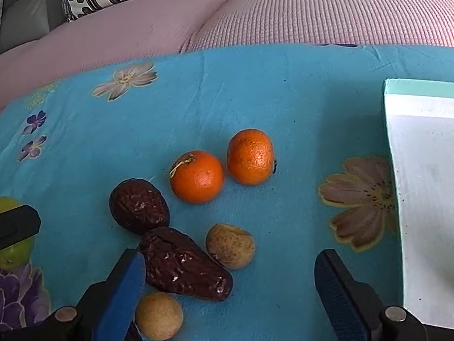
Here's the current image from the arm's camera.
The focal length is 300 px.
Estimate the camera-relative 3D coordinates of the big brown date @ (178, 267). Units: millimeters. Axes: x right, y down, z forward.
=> [-25, 45, 145]
